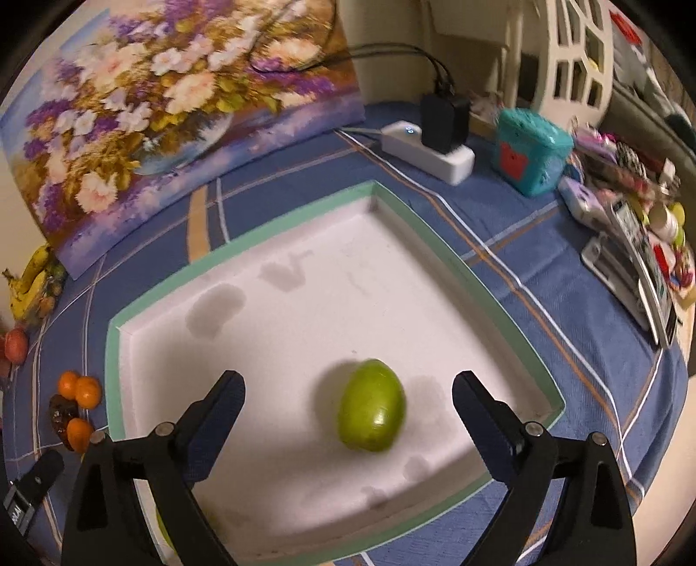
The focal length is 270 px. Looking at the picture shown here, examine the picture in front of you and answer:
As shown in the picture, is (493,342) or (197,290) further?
(197,290)

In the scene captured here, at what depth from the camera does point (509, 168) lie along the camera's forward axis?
24.3 centimetres

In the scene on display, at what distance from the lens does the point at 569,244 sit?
0.658 feet

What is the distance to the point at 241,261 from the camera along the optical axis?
0.222 metres

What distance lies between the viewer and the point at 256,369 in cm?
17.8

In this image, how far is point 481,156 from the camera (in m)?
0.290

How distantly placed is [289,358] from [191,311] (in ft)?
0.357

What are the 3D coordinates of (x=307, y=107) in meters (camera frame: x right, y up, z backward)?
(-0.059, 0.288, -0.323)

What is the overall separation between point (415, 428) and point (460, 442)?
0.031 m

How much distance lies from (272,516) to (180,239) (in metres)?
0.293

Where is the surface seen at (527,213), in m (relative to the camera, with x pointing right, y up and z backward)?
(0.191, 0.091, -0.225)

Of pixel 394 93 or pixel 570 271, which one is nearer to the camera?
pixel 570 271

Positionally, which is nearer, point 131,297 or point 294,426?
point 294,426

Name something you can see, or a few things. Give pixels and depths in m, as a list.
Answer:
- tray (392, 200): 0.216 m
- power strip (428, 152): 0.258 m
- green fruit (372, 411): 0.120 m
- teal box (533, 150): 0.198 m

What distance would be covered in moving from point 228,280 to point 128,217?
270 mm

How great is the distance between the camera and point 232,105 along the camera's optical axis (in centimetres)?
27.8

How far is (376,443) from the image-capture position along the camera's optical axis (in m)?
0.117

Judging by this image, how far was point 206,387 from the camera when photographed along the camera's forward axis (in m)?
0.174
